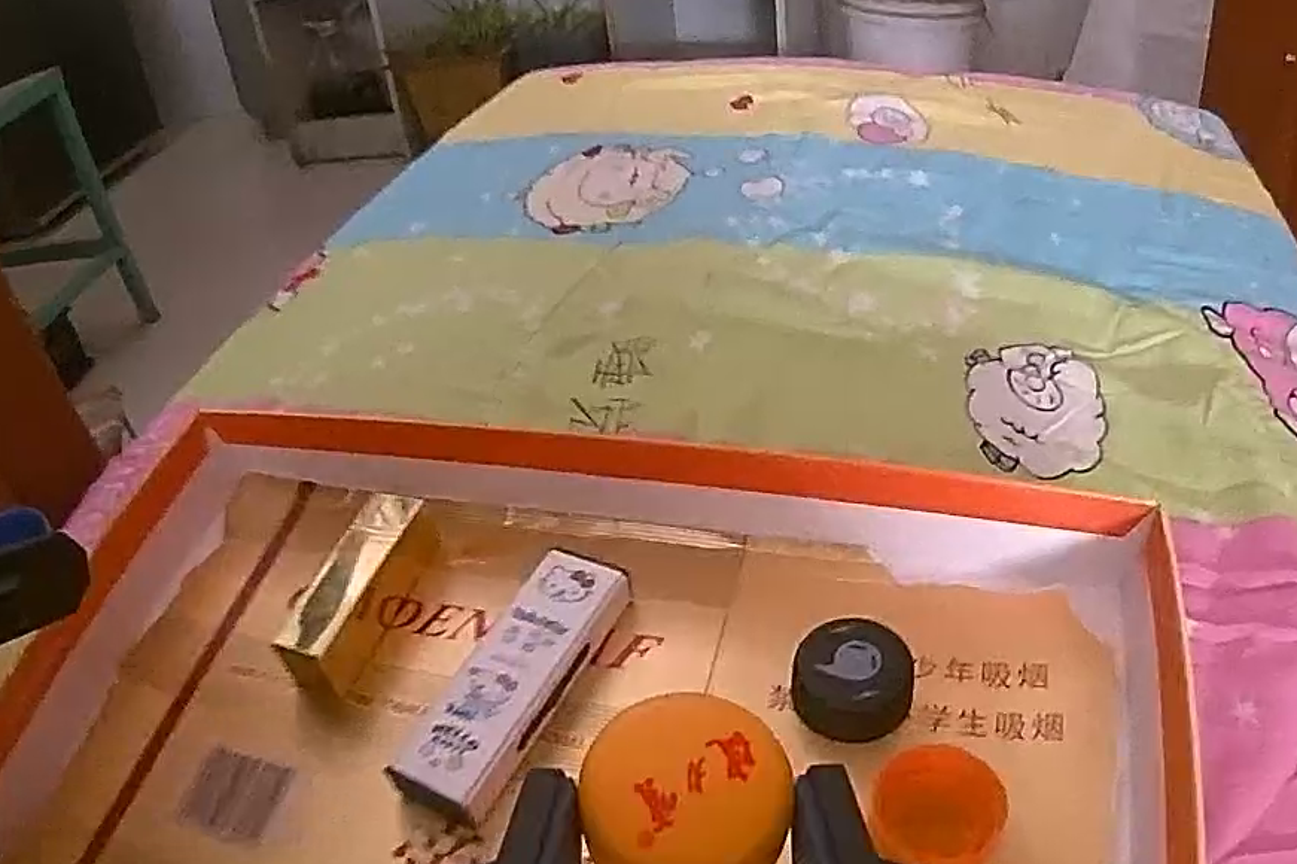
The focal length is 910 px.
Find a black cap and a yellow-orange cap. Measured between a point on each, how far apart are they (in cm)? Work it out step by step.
Black cap: pixel (852, 671), depth ≈ 21.1 cm
Yellow-orange cap: pixel (687, 784), depth ≈ 11.8 cm
Offset across the image ≈ 3.8 cm
Depth offset = 21.1 − 11.8 = 9.3 cm
Total distance = √(offset across the image² + depth offset²) = √(3.8² + 9.3²) = 10.0 cm
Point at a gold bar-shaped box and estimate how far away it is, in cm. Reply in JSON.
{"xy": [331, 630], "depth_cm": 22.6}
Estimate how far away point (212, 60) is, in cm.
214.9
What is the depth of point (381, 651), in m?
0.24
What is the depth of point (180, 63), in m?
2.16
